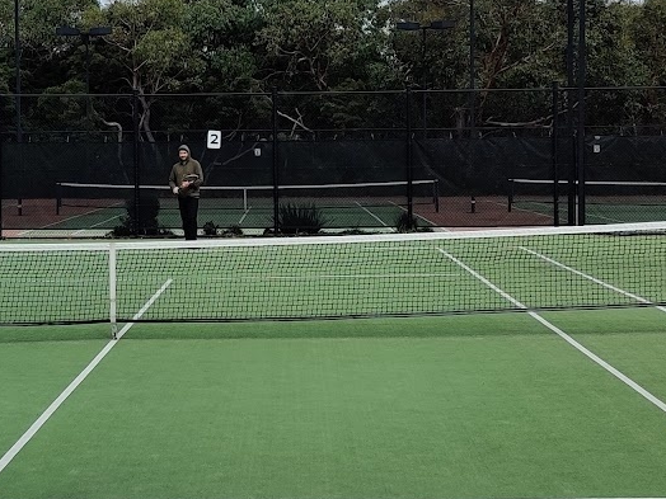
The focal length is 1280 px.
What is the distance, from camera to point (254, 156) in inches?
1052

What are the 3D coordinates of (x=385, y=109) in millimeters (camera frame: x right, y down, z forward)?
(1700, -4535, 41612)

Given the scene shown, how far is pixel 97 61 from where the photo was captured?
1819 inches

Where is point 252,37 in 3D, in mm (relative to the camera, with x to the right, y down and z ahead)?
(-2983, -7921, 47282)

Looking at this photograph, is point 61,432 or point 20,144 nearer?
point 61,432

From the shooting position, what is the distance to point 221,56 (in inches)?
1821

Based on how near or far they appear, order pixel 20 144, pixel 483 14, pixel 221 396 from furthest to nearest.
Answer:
pixel 483 14
pixel 20 144
pixel 221 396

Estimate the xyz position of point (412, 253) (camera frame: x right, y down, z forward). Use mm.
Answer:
(1156, 45, 19182)

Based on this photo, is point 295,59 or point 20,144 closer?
point 20,144

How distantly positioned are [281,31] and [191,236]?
27755mm

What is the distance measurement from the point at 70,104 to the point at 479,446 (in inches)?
1444

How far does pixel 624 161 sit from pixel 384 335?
58.0 feet

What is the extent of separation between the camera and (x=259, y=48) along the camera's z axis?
47009 millimetres

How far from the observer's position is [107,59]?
46183mm

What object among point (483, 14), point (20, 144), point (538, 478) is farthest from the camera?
point (483, 14)

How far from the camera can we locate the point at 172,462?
6706 mm

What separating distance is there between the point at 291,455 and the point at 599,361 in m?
3.52

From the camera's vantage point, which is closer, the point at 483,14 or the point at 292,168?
the point at 292,168

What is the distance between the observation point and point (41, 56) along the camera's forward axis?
48.3 m

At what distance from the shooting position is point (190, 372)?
9.22 metres

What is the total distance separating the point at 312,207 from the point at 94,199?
5.27m

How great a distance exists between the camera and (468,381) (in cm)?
893

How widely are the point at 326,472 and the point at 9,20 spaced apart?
140ft
